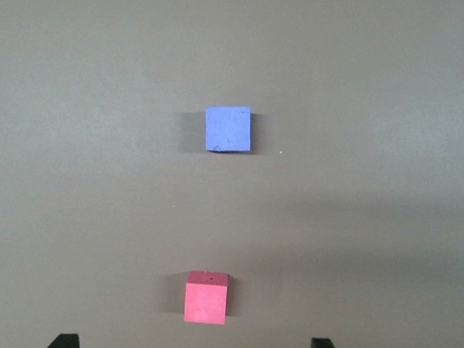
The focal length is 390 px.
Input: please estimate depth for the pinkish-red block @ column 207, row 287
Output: About 22.3 inches
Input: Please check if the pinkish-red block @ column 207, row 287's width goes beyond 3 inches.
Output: No
